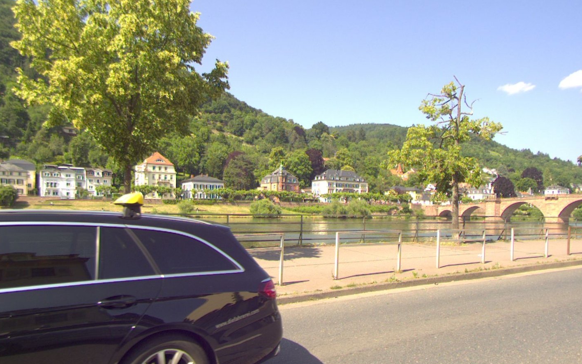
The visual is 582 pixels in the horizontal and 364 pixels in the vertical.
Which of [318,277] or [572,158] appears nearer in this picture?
[318,277]

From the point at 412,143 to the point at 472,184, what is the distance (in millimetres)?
3006

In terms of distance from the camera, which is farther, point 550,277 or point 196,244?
point 550,277

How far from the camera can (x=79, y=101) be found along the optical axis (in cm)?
845

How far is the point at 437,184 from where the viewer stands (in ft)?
57.1

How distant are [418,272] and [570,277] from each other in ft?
12.1

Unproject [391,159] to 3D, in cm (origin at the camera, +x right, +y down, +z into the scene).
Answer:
(426, -88, 1764)

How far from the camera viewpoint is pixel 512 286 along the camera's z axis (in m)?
8.34

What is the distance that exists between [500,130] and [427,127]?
265 cm

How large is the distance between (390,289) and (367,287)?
0.43 meters

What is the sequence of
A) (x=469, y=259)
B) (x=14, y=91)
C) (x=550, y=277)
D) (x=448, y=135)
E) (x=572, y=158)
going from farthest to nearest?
(x=572, y=158), (x=448, y=135), (x=469, y=259), (x=550, y=277), (x=14, y=91)

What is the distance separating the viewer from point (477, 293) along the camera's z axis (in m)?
7.56

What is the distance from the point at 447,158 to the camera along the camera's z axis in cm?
1549

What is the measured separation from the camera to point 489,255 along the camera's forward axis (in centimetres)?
1230

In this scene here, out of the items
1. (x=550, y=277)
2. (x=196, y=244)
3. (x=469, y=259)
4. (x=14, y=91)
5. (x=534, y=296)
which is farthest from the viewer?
(x=469, y=259)

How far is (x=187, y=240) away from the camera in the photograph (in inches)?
121

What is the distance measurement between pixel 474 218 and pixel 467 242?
2.72 meters

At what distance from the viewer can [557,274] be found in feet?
33.2

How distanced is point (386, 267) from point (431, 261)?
5.32ft

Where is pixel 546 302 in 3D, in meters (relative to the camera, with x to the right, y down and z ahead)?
(4.23, 1.93, 6.93)

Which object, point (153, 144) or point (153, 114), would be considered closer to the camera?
point (153, 144)

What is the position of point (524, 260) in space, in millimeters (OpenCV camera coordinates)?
(6337, 2092, 11383)

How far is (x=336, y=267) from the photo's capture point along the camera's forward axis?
30.9 ft
